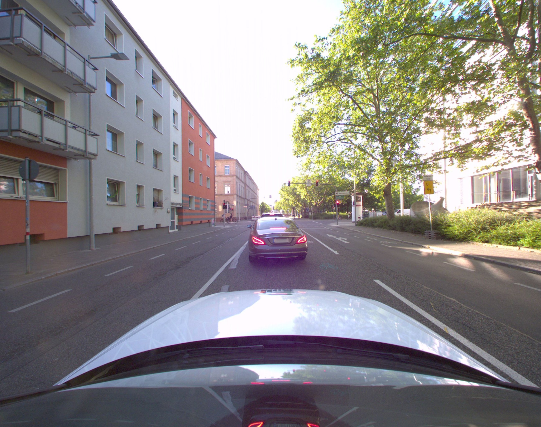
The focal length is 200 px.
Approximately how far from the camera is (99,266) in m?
6.61

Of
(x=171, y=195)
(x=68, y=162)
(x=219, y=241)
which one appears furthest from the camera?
(x=171, y=195)

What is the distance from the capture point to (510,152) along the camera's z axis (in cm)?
772

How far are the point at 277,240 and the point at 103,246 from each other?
372 inches

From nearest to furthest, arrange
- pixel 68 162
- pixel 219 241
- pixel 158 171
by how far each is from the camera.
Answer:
pixel 68 162 < pixel 219 241 < pixel 158 171

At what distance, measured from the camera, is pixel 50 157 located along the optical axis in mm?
7641

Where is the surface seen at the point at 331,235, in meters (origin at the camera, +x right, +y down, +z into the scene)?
(3.95, 1.60, 13.97)

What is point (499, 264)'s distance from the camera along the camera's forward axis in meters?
6.14

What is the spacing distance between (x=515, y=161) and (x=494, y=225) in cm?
275

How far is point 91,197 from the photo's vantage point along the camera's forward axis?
29.8 feet

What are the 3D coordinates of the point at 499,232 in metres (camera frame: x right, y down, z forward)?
(8.89, 0.79, 7.97)

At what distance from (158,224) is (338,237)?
12730 mm

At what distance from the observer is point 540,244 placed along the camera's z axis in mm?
6781

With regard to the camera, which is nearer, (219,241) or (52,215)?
(52,215)

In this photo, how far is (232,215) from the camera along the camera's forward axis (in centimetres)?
3591

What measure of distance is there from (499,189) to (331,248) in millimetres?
24625

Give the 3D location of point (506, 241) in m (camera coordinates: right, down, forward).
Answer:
(8.97, 1.12, 7.83)

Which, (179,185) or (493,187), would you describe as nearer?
(179,185)

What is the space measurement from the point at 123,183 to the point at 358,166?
1926 centimetres

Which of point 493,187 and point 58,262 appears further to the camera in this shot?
point 493,187

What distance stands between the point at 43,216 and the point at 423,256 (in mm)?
13754

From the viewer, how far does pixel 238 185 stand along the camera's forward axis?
47.3 meters

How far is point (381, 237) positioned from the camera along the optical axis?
1324 centimetres
